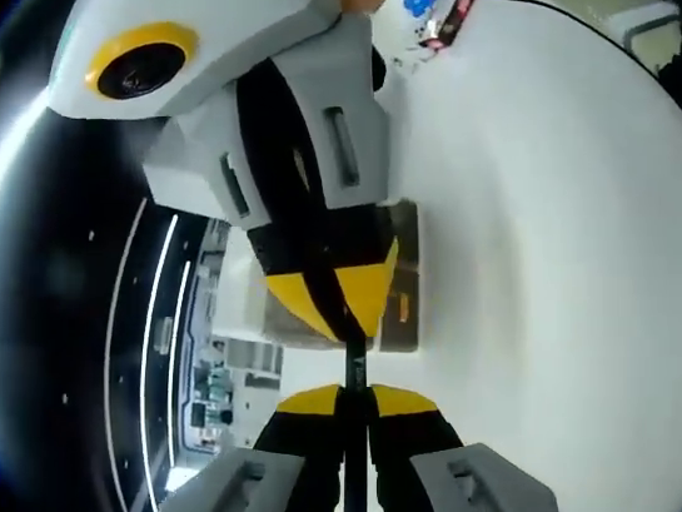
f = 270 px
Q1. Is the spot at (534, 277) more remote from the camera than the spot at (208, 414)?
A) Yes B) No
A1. B

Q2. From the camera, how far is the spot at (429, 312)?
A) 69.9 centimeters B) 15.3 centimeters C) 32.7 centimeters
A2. C

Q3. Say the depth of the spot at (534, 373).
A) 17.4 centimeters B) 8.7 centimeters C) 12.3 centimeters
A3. A

